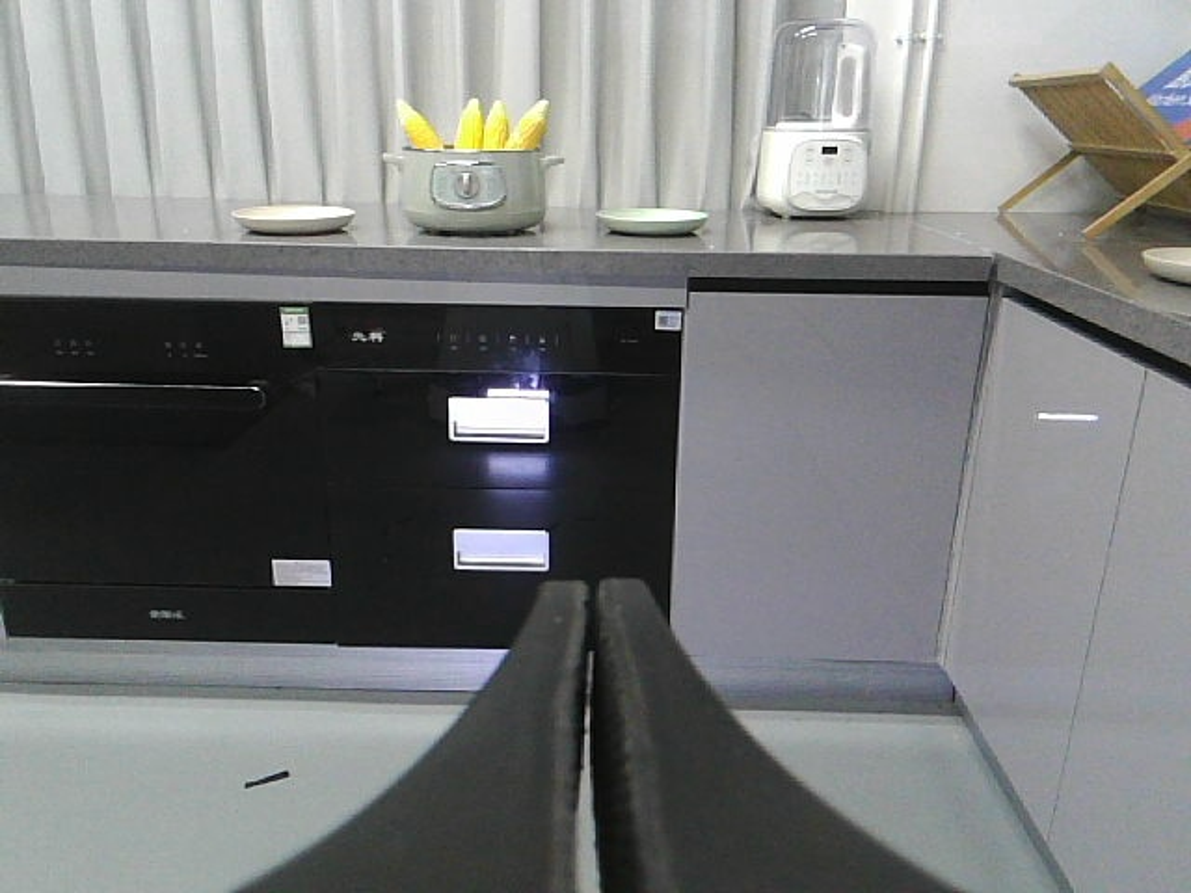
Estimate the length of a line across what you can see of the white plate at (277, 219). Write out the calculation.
Actual span ≈ 17.5 cm
Edge pixels: (237, 219), (350, 219)
Apparent span = 350 - 237 = 113 px
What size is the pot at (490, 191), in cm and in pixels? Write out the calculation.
Actual span ≈ 23.5 cm
Edge pixels: (401, 189), (545, 193)
Apparent span = √((545 - 401)² + (193 - 189)²) = 144 px
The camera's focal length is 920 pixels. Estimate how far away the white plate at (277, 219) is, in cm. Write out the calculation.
Distance from the camera = focal length · actual span / apparent span = 920 · 17.5 / 113 = 142.5 cm
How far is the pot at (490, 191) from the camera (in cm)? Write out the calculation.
Distance from the camera = focal length · actual span / apparent span = 920 · 23.5 / 144 = 150.1 cm
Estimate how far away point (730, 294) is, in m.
1.417
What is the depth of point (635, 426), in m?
1.499
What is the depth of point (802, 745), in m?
1.562
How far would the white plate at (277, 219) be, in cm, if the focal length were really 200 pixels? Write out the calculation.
Distance from the camera = focal length · actual span / apparent span = 200 · 17.5 / 113 = 31.0 cm
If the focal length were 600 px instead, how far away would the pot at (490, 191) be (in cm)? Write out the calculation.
Distance from the camera = focal length · actual span / apparent span = 600 · 23.5 / 144 = 97.9 cm
